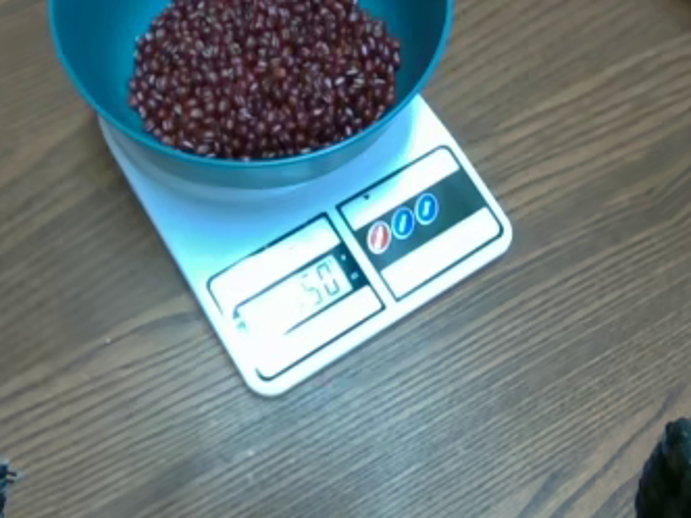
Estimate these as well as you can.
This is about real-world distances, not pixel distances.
As the crow flies, the spot at (152, 127) to the spot at (227, 48) is 0.052 meters.
The distance from the camera to the spot at (436, 206) is 0.341 meters.
Comparing the spot at (452, 371) and the spot at (492, 69), the smaller distance from the camera belongs to the spot at (452, 371).
The real-world distance between the spot at (548, 200) and the spot at (452, 371) is approximately 0.109 meters.
The camera sees the spot at (548, 200) at a depth of 0.367 meters.
Between the spot at (436, 206) and the spot at (363, 123), the distance is 0.061 meters.
